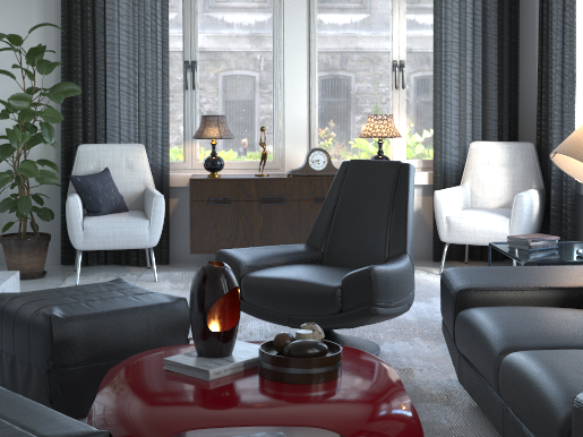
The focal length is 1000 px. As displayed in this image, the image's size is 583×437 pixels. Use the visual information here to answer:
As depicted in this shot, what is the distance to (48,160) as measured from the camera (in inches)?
249

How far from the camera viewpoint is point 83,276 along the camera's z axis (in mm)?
6318

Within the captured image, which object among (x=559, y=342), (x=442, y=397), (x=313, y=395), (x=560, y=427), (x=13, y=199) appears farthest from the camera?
(x=13, y=199)

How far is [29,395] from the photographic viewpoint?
3.56 meters

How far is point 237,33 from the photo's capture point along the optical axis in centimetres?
675

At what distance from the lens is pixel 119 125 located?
6.65 m

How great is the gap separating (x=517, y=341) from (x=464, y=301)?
0.58 meters

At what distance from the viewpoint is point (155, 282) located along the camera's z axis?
20.0ft

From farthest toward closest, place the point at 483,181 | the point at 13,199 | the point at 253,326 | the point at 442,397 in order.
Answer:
1. the point at 483,181
2. the point at 13,199
3. the point at 253,326
4. the point at 442,397

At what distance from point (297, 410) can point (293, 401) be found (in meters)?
0.05

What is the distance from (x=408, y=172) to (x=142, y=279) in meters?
2.27

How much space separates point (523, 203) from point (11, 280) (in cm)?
299

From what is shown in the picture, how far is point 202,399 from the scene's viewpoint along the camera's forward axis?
108 inches

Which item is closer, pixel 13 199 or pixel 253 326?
pixel 253 326

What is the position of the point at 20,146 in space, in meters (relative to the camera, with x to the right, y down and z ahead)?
(-1.62, -0.43, 5.98)

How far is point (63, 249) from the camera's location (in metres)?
6.73

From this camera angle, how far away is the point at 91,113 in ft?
21.7

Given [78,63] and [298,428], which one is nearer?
[298,428]

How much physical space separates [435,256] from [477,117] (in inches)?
38.7

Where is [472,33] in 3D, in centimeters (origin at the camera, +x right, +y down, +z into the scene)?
(122, -125, 671)

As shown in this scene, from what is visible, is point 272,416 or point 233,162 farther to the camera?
point 233,162

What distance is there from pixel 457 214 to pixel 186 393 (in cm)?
375

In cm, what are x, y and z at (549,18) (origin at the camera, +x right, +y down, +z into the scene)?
(166, -128, 638)
